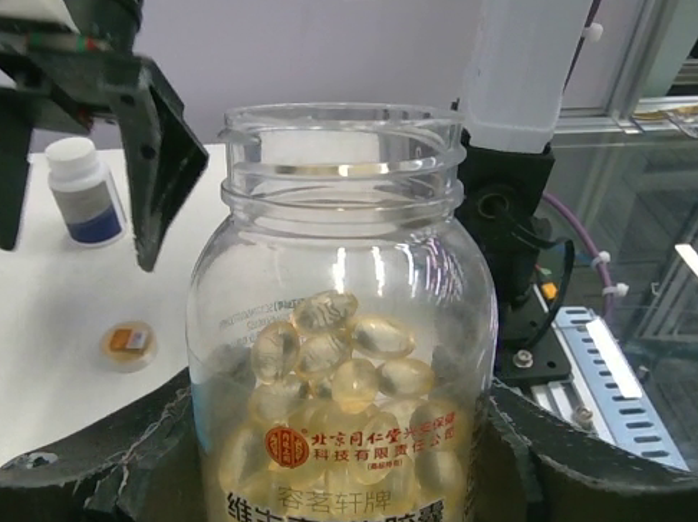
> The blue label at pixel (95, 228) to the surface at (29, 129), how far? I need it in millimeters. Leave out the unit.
160
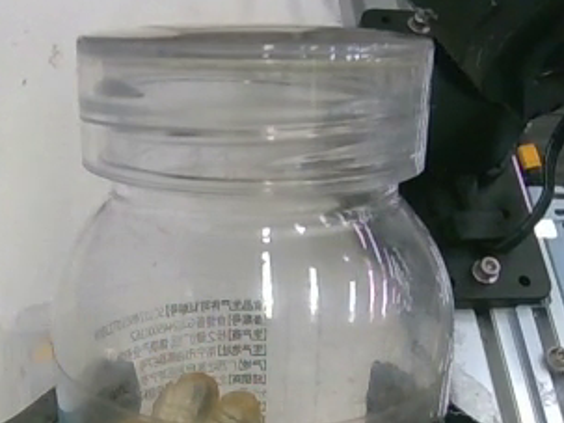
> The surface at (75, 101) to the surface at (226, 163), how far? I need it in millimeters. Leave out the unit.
338
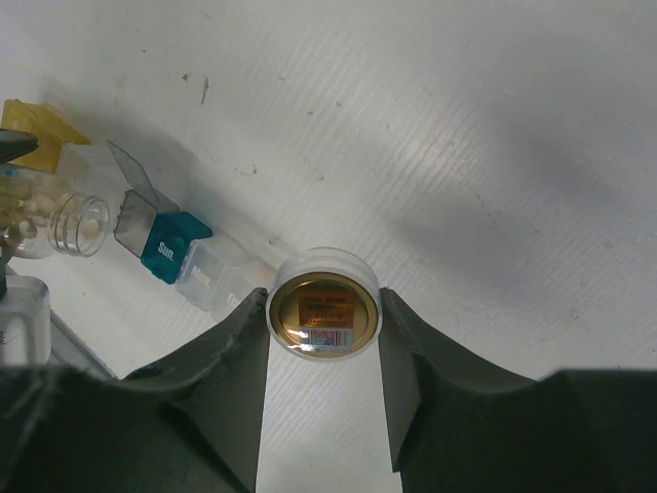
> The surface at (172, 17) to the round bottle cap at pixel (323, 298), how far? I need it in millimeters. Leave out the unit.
206
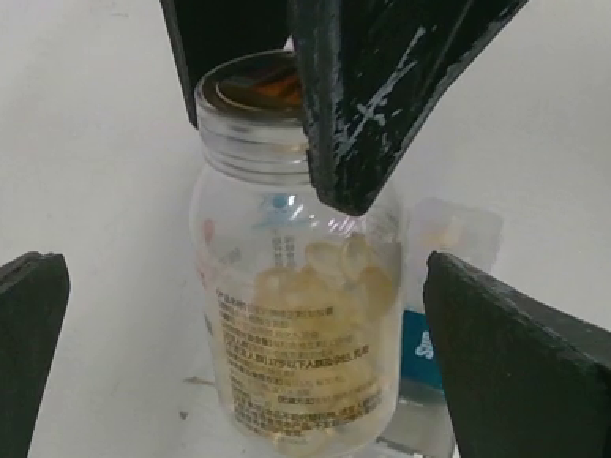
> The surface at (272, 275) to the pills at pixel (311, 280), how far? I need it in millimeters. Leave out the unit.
8
